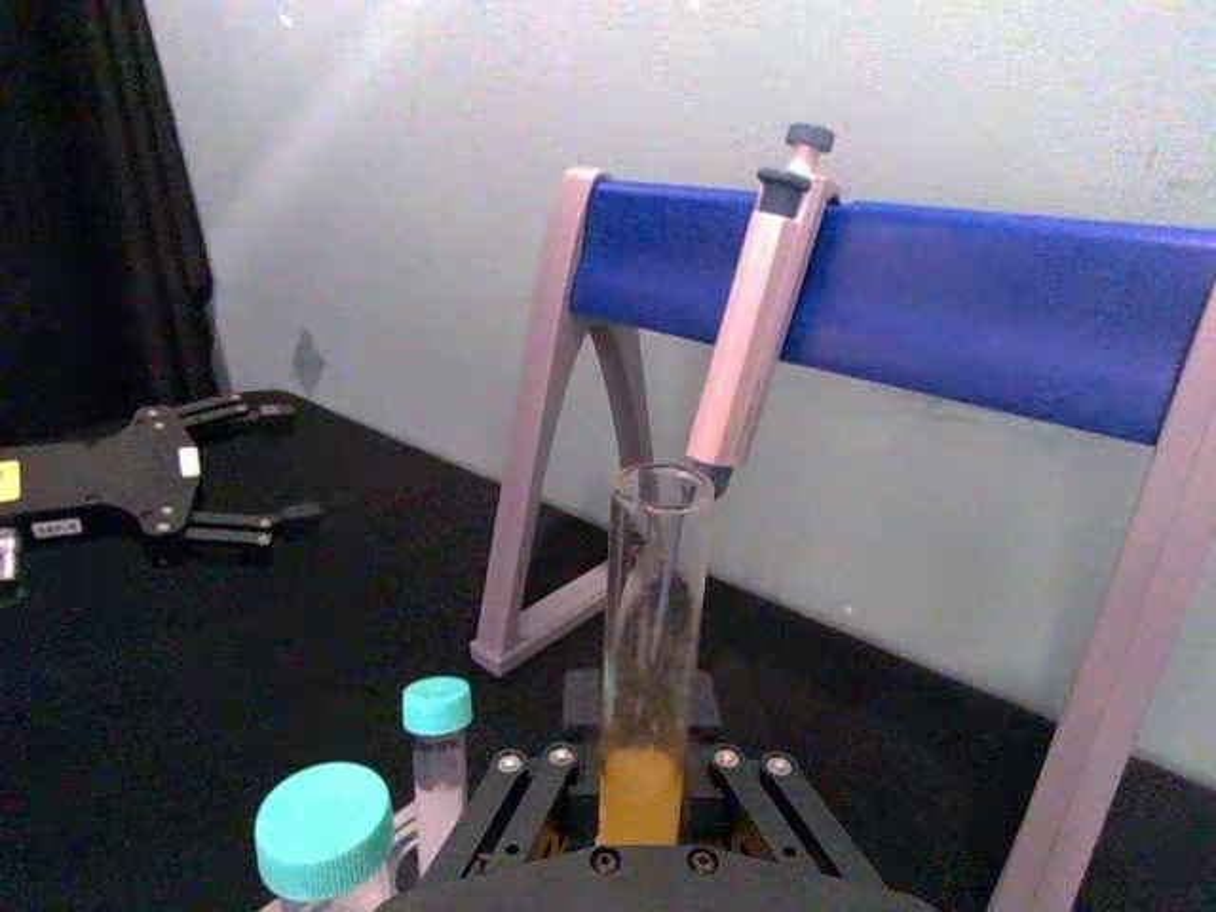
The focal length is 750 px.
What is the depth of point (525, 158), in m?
0.537
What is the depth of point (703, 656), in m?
0.451
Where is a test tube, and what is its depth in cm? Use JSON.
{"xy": [631, 768], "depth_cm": 13.4}
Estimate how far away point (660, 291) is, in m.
0.350
